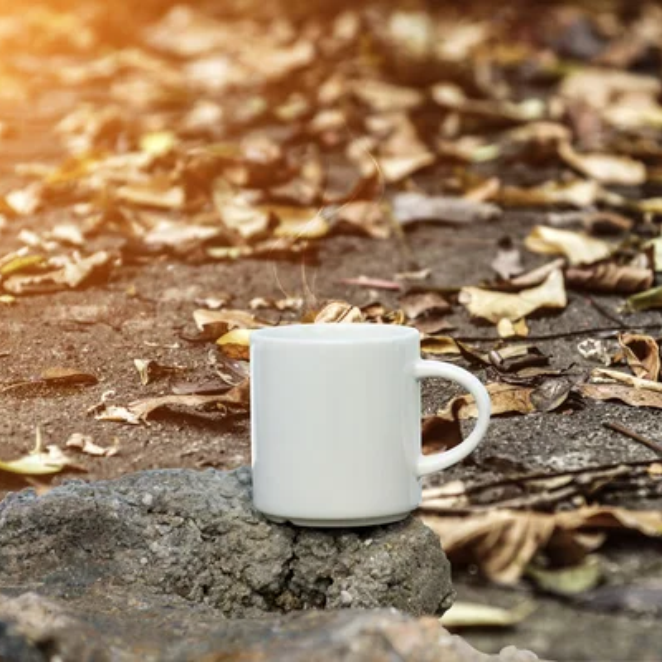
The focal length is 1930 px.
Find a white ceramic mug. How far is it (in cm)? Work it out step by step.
Pixel: (345, 422)
Endpoints: (254, 467), (460, 368)
Size in the image = sqrt((460 - 254)^2 + (467 - 368)^2) = 229 px
Actual size: about 11.6 cm
Distance = focal length * actual size / size in the image = 1930 * 11.6 / 229 = 97.8 cm
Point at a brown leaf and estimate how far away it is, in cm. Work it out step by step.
Pixel: (192, 402)
Endpoints: (103, 419), (249, 396)
Size in the image = sqrt((249 - 103)^2 + (419 - 396)^2) = 148 px
Actual size: about 8.4 cm
Distance = focal length * actual size / size in the image = 1930 * 8.4 / 148 = 109.5 cm
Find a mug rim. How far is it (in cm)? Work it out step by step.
Pixel: (335, 333)
Endpoints: (250, 335), (417, 333)
Size in the image = sqrt((417 - 250)^2 + (335 - 333)^2) = 167 px
Actual size: about 8.8 cm
Distance = focal length * actual size / size in the image = 1930 * 8.8 / 167 = 101.7 cm
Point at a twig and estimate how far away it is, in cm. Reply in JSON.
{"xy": [556, 335], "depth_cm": 122.5}
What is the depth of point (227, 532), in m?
1.027
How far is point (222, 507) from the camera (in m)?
1.034
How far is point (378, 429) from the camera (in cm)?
97.7
